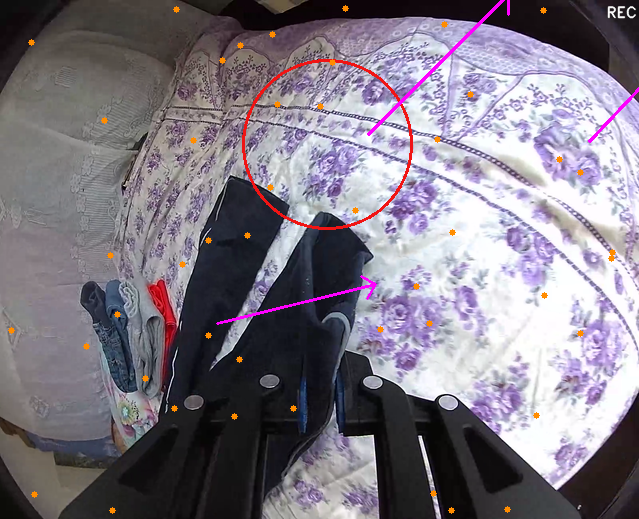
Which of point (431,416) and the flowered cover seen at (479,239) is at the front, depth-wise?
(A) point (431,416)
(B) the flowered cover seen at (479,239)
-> (A) point (431,416)
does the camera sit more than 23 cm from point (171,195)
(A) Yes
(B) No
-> (A) Yes
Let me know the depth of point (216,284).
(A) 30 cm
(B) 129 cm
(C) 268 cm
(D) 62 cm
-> (A) 30 cm
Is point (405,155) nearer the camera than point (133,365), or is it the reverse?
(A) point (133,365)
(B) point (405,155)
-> (B) point (405,155)
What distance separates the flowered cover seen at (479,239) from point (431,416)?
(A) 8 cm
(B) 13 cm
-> (B) 13 cm
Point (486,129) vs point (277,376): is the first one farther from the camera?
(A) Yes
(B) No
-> (A) Yes
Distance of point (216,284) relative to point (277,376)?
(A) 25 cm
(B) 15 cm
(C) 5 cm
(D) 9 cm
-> (A) 25 cm
